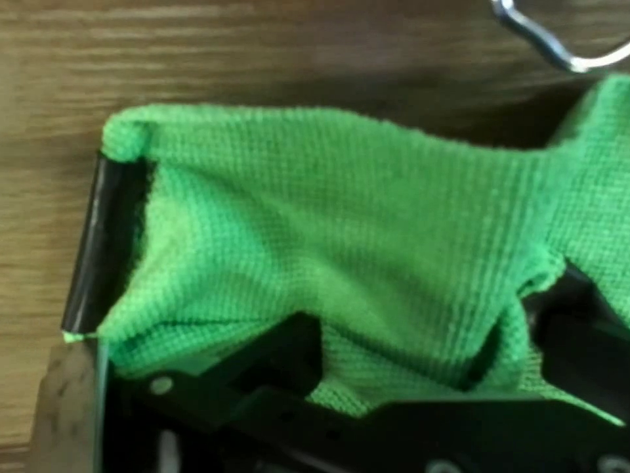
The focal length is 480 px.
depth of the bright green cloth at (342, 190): 4.4 in.
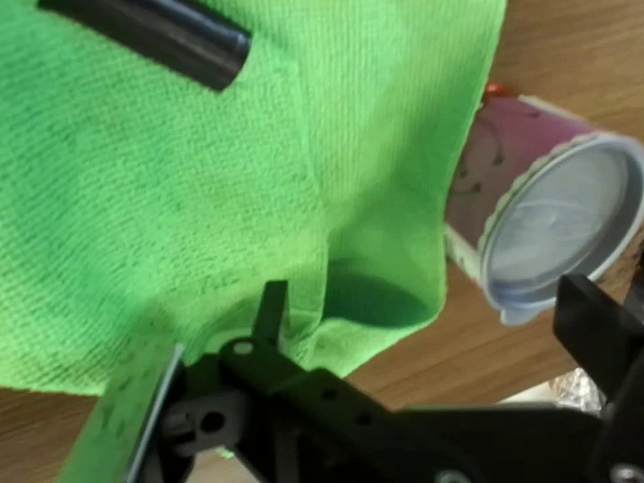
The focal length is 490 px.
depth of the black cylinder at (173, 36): 4.9 in.
